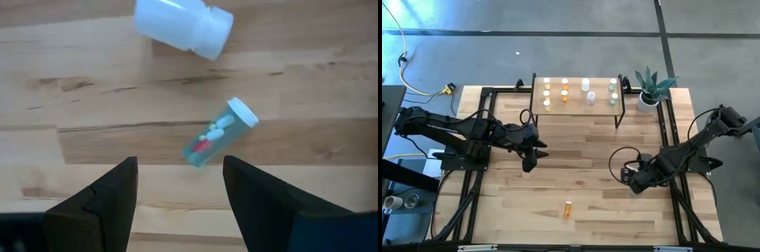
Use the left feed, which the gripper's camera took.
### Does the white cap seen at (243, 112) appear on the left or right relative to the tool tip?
From what I can see, right.

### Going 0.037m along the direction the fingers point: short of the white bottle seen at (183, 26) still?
yes

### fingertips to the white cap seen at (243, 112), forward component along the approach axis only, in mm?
66mm along the approach axis.

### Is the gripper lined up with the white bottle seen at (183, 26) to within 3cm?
no

